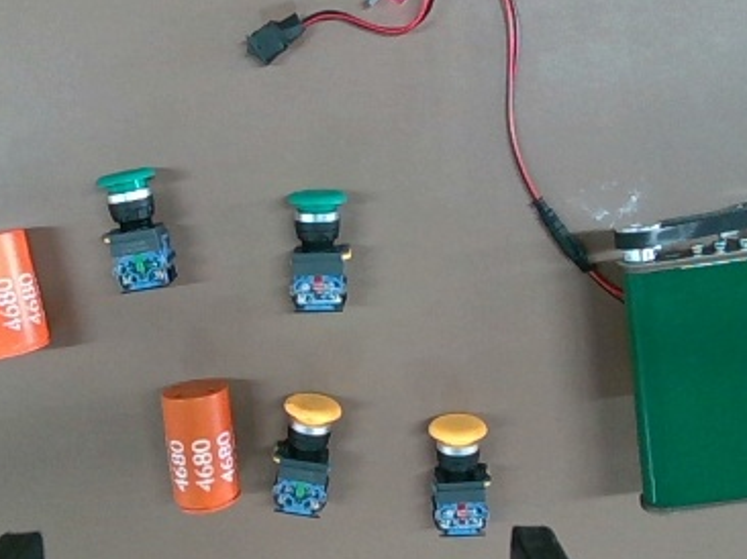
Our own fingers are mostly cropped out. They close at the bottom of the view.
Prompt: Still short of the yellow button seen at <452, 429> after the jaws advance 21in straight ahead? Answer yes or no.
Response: No.

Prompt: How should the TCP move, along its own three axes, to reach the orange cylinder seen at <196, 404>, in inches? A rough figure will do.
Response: 3in to the left; 3in down; 14in forward.

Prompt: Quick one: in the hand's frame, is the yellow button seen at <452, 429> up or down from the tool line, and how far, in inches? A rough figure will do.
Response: 4in down.

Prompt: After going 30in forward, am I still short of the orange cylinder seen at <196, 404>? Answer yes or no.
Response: No.

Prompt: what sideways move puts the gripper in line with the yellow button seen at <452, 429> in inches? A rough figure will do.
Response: 4in to the right.

